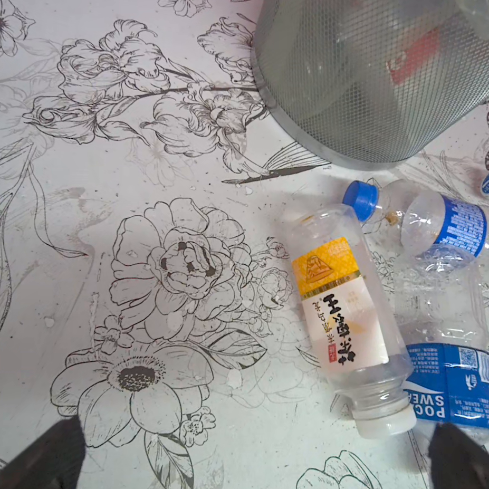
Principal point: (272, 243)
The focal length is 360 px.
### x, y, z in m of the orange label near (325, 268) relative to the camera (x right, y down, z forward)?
(0.049, 0.018, 0.258)

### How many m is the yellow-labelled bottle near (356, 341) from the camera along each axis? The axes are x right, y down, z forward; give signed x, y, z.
(0.068, 0.064, 0.244)

